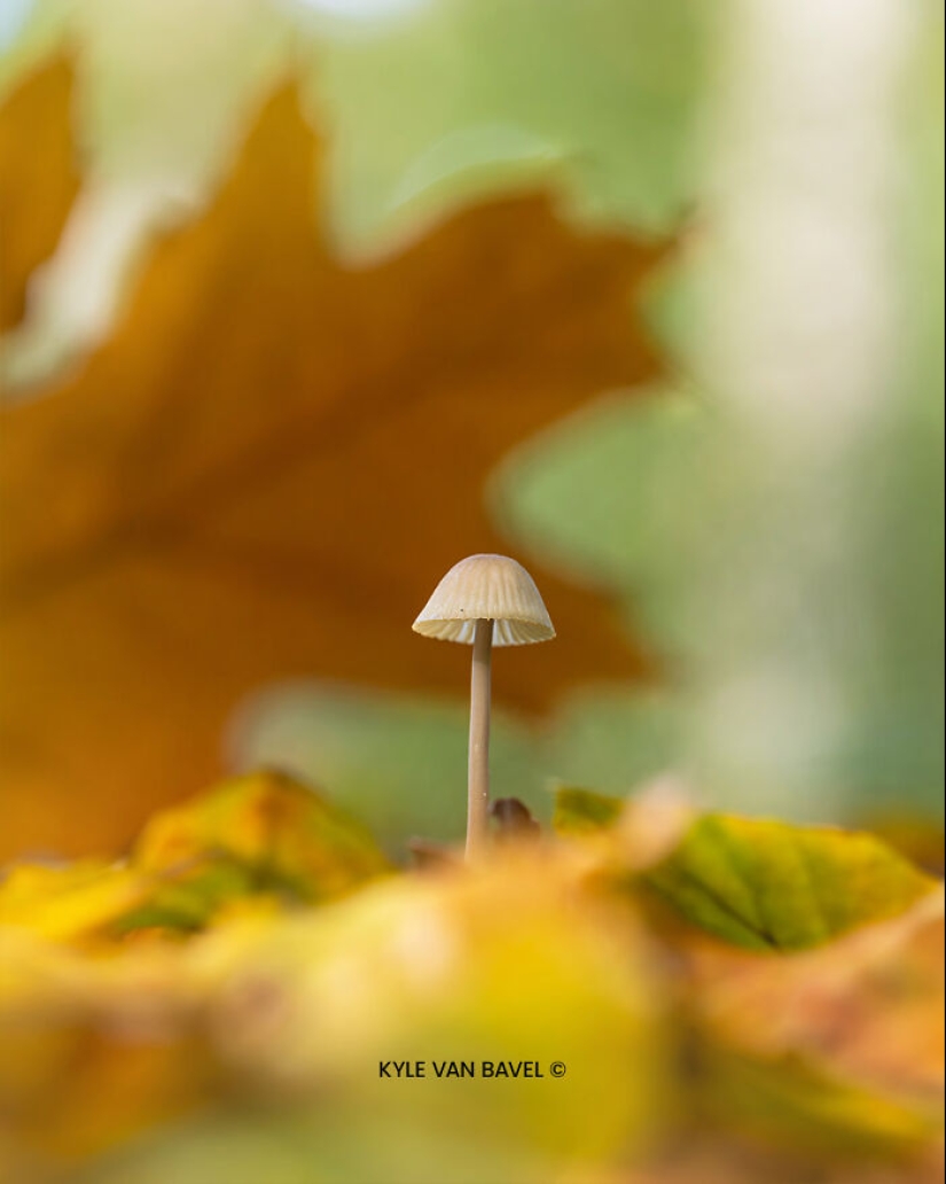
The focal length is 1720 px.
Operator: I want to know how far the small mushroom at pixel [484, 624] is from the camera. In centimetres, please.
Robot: 17.5 centimetres
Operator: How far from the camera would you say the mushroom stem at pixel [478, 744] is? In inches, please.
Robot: 6.8 inches
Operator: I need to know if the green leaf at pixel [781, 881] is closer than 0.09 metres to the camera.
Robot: no
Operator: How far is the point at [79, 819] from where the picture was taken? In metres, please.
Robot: 0.203 metres
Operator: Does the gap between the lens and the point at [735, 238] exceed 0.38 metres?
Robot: no
